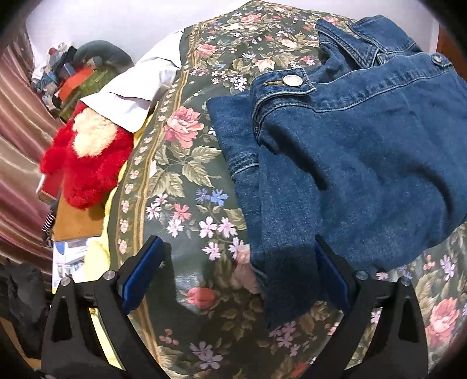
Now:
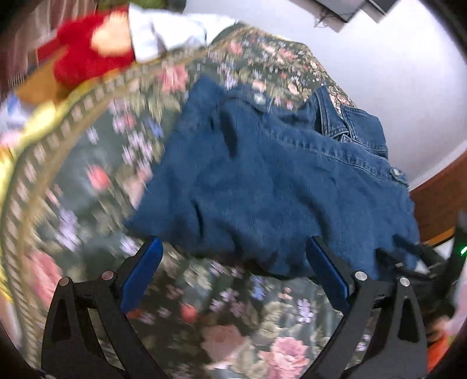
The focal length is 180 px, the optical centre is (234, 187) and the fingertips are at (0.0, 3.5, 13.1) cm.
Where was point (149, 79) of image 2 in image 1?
[158, 144]
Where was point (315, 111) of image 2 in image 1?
[338, 50]
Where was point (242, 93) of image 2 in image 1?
[271, 88]
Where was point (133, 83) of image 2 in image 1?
[148, 164]
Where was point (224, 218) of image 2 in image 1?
[356, 258]
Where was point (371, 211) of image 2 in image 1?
[452, 119]
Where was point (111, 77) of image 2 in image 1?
[123, 173]
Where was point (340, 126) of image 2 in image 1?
[369, 49]
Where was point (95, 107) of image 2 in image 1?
[133, 224]
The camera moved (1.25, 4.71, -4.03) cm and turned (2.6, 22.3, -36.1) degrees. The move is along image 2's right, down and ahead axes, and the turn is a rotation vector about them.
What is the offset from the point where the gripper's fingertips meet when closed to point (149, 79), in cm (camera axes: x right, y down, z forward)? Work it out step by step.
Match in image 1: (158, 144)
Lens distortion: too large to triangulate
Depth ≈ 17.8 cm
Right of the camera ≈ -10.7 cm
Down from the camera ≈ -13.7 cm
From the fingertips = (right, down, depth) − fingertips = (-10.7, -13.7, 17.8) − (0.0, 3.5, 13.1) = (-10.7, -17.2, 4.7) cm
If I closed now, would that point be between the fingertips? no
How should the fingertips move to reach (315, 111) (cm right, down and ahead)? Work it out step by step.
Match in image 1: (338, 50)
Lens distortion: large, but it mostly cancels out here
Without the rotation = (338, 50) rotated by (-2.6, -22.3, 36.1) degrees = (305, 136)
Parallax in y = 136 − 111 = 25 px
Pixels from centre = 136 − 187 = -51 px
Depth = (focal length × move down − pixels from centre × move ahead) ÷ parallax = (180 × 4.71 − (-51) × (-4.03)) ÷ 25 = (847.8 − 205.53) ÷ 25 = 642.27 ÷ 25 = 25.7 cm
Right of the camera ≈ 13.4 cm
Down from the camera ≈ -12.6 cm
From the fingertips = (right, down, depth) − fingertips = (13.4, -12.6, 25.7) − (0.0, 3.5, 13.1) = (13.4, -16.1, 12.6) cm
If I closed now, would that point be between the fingertips? no
